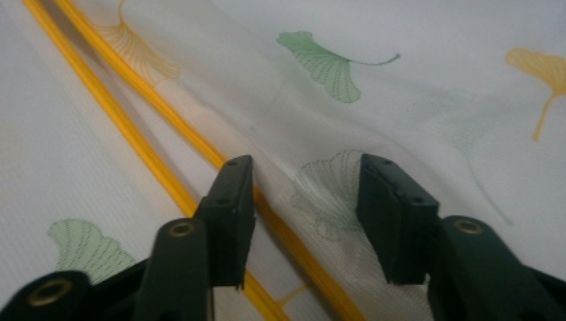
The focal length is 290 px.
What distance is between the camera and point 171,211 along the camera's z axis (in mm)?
131

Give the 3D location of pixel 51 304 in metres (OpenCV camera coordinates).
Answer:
(-0.042, 0.026, 0.052)

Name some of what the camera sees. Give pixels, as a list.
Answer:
- orange zip [150, 151]

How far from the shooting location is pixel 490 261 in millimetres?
59

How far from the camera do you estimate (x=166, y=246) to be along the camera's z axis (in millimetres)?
64

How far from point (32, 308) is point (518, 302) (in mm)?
86

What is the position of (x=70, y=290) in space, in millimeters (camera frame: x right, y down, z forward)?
(-41, 25, 55)

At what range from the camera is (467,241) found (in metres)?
0.065

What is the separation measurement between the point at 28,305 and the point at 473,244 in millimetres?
90

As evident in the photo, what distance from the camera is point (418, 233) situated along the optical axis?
7.5 centimetres

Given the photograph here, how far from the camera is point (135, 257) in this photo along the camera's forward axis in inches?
4.58

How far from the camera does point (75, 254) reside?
0.117m

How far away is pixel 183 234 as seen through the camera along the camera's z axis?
0.068m
